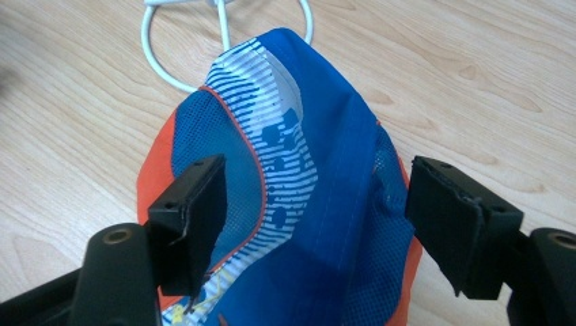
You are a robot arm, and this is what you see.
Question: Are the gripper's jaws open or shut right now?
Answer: Wide open

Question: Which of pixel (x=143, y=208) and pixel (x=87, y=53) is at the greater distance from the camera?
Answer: Pixel (x=87, y=53).

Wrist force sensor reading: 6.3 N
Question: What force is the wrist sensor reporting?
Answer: The wrist sensor is reporting 6.3 N.

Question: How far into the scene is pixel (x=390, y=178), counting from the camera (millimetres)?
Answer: Close to 151 millimeters.

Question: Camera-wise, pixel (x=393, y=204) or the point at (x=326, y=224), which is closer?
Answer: The point at (x=326, y=224) sits closer.

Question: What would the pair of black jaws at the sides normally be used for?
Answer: They are used for grasping and holding objects.

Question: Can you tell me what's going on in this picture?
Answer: A black two-jawed gripper is positioned over a blue and orange fabric item with mesh panels and a patterned white band, lying on a light wood-grain surface near some white cord.

